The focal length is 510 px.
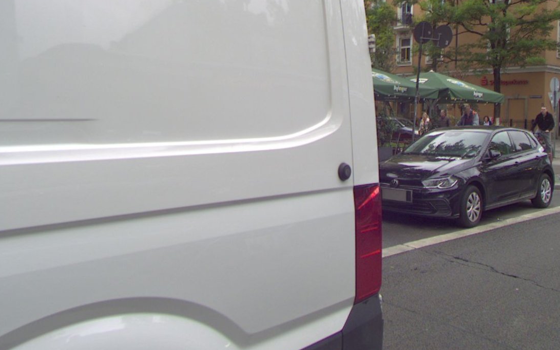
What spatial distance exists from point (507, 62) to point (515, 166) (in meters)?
26.7

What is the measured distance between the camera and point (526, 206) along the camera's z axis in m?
8.99

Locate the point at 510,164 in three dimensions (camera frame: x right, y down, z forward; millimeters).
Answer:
(3688, -160, 8055)

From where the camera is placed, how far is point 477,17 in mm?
29916

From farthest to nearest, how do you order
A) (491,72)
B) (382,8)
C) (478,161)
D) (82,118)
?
(491,72) → (478,161) → (382,8) → (82,118)

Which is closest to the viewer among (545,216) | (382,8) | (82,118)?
(82,118)

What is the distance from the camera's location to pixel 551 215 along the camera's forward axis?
813 centimetres

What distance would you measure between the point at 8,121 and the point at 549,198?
971cm

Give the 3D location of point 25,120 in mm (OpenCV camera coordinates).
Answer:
(-507, -106, 1026)

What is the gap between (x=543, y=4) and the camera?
33.0m

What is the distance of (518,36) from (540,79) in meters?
3.37

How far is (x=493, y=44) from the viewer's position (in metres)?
33.4

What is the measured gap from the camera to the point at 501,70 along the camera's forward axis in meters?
35.6

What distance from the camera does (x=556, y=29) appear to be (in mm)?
33416

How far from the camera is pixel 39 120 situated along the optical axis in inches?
40.8

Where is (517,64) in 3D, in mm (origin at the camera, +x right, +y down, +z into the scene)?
(16548, -7385, 34464)

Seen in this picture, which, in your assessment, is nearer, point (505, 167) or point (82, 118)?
point (82, 118)

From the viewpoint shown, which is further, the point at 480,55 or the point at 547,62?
the point at 547,62

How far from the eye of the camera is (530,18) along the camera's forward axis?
29.8m

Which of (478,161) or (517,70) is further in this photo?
(517,70)

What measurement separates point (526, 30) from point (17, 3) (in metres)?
33.8

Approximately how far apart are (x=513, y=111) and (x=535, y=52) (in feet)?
13.6

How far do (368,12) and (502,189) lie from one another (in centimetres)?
652
